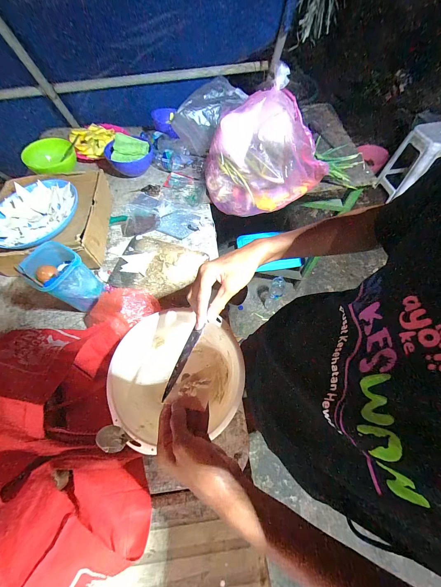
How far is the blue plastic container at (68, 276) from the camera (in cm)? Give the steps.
Edge pixels: (28, 254), (97, 300)
Physical size ≈ 18.7 cm
Apparent size = √((97 - 28)² + (300 - 254)²) = 83 px
Focal length ≈ 240 px
Distance = focal length · physical size / apparent size = 240 · 18.7 / 83 = 54.1 cm
